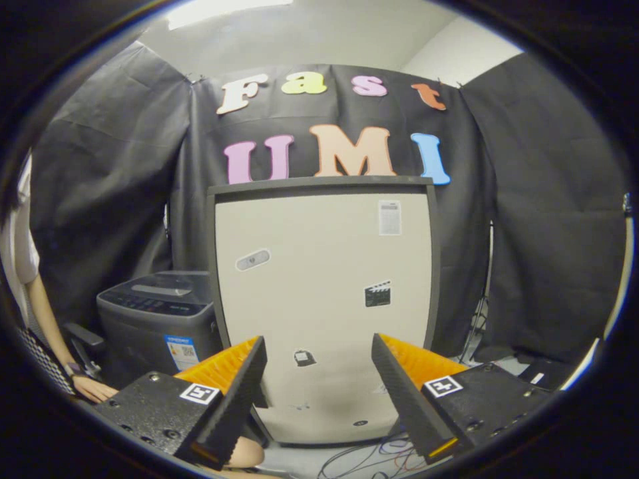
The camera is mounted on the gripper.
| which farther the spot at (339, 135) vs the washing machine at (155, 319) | spot at (339, 135) |
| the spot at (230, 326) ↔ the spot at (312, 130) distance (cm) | 80.8 |
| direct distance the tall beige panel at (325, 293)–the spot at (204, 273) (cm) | 50.2 |
